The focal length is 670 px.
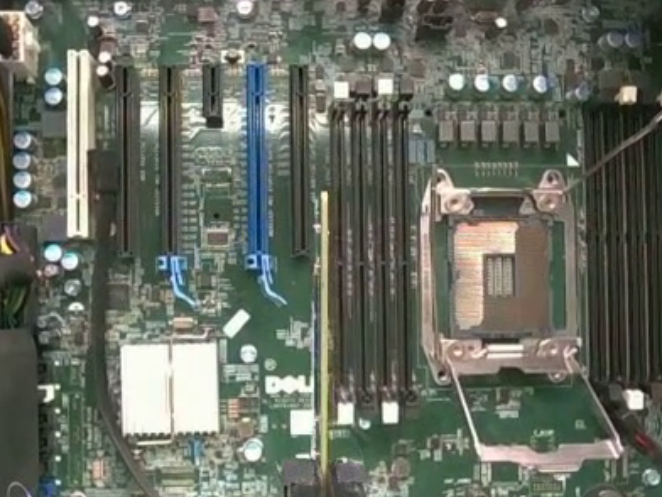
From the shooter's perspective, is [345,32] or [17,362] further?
[345,32]

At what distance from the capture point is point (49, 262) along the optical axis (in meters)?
0.301

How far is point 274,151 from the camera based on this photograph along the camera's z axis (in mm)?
320

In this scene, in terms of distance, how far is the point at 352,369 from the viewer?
31.3cm

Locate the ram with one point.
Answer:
[323,303]

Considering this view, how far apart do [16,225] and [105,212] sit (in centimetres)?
3.9

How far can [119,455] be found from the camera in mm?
303

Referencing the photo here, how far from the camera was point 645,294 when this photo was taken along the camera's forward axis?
0.333 meters

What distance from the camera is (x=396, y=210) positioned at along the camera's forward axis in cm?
32.2

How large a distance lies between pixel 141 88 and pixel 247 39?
0.056 meters

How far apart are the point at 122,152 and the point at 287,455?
0.531 ft

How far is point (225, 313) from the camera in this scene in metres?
0.313

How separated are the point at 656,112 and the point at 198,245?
23.1 centimetres

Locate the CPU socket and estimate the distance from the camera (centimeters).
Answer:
(499, 279), 32.5 centimeters

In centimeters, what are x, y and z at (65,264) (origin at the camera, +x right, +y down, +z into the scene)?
(-12.3, 0.7, 29.9)

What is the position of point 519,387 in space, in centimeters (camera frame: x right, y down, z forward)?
(9.1, 6.8, 32.5)

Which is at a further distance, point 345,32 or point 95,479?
point 345,32

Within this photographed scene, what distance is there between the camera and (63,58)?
31.3 centimetres
